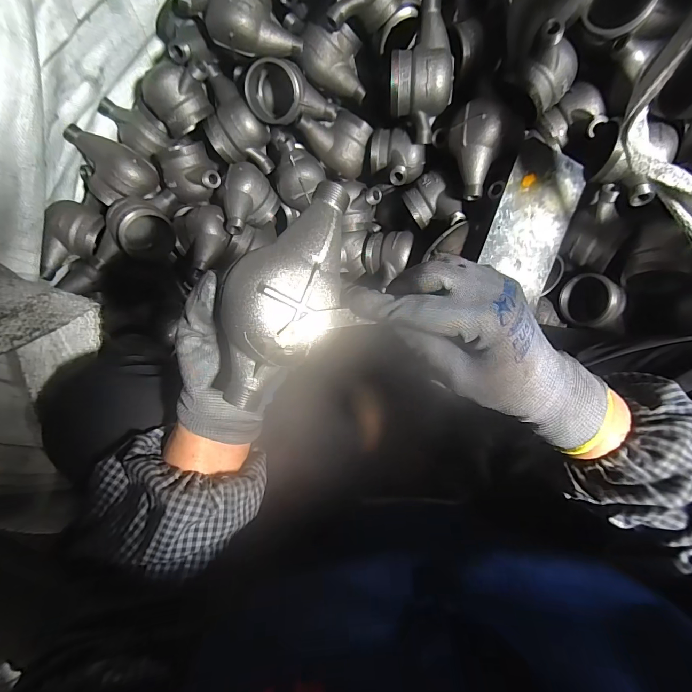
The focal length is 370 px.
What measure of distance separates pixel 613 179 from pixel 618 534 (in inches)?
17.32

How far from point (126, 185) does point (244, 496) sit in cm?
50.4

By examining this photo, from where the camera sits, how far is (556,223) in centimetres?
49.9

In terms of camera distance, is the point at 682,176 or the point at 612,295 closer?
the point at 682,176

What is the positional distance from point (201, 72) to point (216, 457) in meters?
0.517

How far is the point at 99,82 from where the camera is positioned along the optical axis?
51.5 cm

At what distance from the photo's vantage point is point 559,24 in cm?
42.0

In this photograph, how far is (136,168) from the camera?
1.766 ft

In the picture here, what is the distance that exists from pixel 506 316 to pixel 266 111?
1.798 feet

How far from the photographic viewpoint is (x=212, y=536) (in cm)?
25.6

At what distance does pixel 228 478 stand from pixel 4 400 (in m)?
0.237

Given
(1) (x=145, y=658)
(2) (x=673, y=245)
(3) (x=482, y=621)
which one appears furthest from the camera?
(2) (x=673, y=245)

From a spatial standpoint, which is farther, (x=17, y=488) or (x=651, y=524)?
(x=17, y=488)

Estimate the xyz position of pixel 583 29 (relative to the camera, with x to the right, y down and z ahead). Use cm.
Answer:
(28.9, -38.5, 44.6)

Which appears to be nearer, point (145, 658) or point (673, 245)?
point (145, 658)

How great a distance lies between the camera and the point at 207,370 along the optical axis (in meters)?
0.256

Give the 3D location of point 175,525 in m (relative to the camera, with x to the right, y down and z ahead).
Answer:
(-0.111, 0.117, 0.238)

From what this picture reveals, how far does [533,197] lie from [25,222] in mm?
586

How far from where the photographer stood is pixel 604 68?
1.523 feet

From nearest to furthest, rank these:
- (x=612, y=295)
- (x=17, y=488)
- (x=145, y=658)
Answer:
(x=145, y=658), (x=17, y=488), (x=612, y=295)

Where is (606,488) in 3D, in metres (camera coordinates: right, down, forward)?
(0.160, 0.088, 0.225)

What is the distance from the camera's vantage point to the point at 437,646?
18.7 centimetres

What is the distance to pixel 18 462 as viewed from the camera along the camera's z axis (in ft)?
1.026
